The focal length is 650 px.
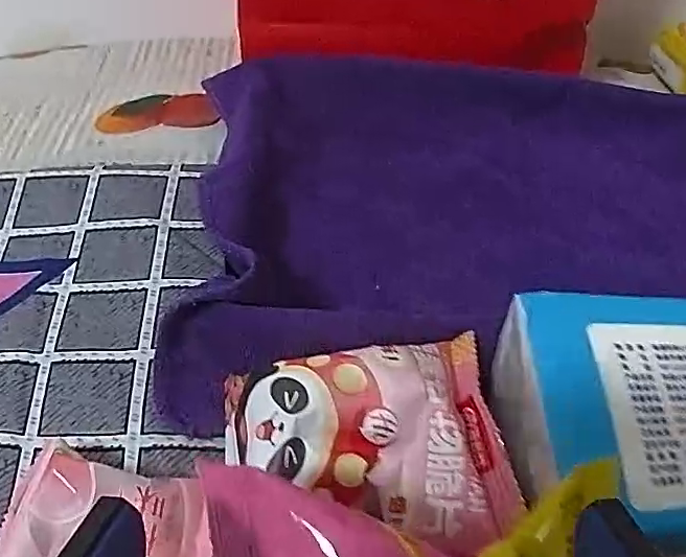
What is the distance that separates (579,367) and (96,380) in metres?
0.18

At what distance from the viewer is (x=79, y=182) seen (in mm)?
316

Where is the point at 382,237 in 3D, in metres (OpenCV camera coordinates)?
(0.018, -0.019, 0.299)

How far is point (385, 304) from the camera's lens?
26.8 centimetres

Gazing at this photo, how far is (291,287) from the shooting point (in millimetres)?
267

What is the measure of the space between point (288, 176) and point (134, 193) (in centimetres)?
7.9

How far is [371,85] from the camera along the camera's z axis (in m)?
0.36

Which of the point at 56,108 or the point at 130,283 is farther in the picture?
the point at 56,108

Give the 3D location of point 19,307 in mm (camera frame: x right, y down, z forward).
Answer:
(-144, 11, 260)

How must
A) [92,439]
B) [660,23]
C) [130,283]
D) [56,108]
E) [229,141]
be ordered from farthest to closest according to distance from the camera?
[660,23] > [56,108] > [229,141] > [130,283] > [92,439]

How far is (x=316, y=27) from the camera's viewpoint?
0.37 m

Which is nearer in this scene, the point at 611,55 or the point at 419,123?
the point at 419,123

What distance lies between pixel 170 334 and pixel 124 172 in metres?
0.14

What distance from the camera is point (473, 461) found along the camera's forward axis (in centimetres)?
17.8

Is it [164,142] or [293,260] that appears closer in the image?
[293,260]

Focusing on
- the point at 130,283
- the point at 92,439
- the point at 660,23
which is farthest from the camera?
the point at 660,23

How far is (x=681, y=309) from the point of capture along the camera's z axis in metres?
0.20

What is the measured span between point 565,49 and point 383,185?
0.563 ft

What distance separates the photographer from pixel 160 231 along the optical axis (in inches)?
11.65

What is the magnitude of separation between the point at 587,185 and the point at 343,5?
0.580 feet

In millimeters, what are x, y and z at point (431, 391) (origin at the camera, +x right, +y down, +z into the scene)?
(26, 33, 185)

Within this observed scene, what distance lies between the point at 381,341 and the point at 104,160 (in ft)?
0.70

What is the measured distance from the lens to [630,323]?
192 millimetres
